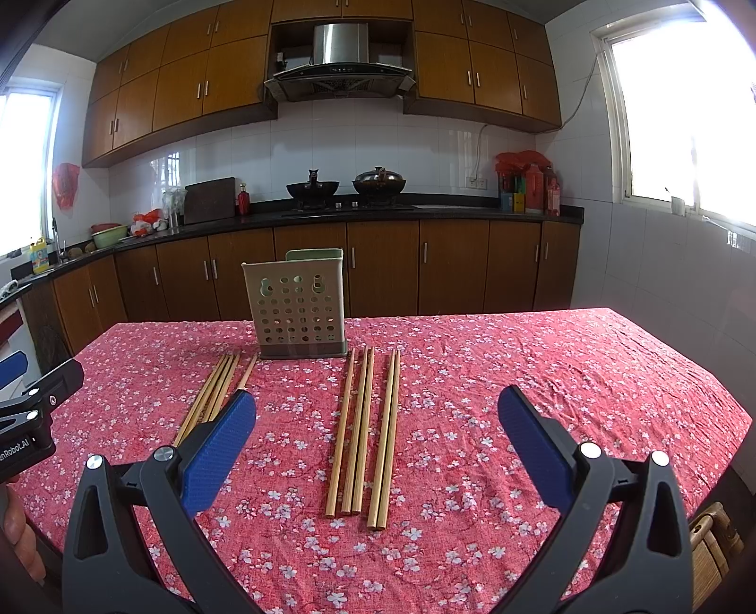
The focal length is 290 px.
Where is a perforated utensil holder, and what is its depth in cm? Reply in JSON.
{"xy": [295, 295], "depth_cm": 37.5}
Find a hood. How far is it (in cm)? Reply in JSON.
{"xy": [339, 71], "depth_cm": 124.7}
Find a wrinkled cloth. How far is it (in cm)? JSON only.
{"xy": [468, 516], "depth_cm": 17.6}
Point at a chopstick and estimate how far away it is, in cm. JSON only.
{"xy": [350, 370], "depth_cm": 37.5}
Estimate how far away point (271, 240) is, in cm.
142.6
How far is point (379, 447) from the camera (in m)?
0.25
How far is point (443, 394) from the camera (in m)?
0.33
